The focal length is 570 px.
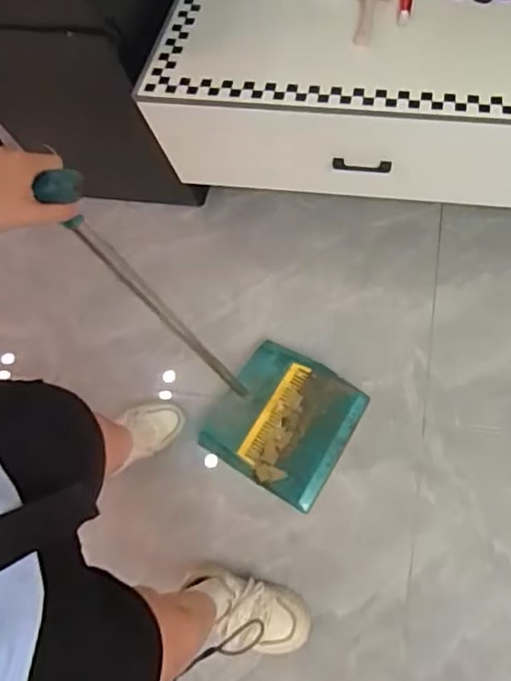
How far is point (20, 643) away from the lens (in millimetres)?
443

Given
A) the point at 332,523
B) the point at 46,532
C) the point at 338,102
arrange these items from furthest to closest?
the point at 332,523, the point at 338,102, the point at 46,532

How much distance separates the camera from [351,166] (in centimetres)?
104.9

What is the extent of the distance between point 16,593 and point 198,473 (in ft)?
2.76

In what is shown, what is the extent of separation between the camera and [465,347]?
1.17 meters

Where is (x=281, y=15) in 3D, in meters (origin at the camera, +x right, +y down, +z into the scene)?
(0.054, -0.653, 1.069)

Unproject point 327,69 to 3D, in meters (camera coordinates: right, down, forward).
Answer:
(0.139, -0.520, 1.016)

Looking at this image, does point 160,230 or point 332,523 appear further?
point 160,230

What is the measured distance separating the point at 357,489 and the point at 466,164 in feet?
2.18

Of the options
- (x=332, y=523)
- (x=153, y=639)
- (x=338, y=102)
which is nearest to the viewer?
(x=153, y=639)

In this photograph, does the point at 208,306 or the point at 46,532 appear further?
the point at 208,306

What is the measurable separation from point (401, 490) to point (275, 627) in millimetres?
313

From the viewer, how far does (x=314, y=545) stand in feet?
3.95

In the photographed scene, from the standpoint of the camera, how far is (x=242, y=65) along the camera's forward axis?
0.99 m

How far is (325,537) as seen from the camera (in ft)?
3.93

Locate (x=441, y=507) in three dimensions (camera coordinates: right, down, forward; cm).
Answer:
(36.6, 30.9, 110.6)

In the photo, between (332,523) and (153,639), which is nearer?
(153,639)

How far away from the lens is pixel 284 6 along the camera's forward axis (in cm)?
107.0

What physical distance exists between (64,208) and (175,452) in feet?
2.75

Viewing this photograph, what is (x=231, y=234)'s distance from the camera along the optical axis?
1417 millimetres

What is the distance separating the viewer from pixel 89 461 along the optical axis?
25.03 inches

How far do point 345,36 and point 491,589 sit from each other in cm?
105.2

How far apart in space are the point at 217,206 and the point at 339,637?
956 mm
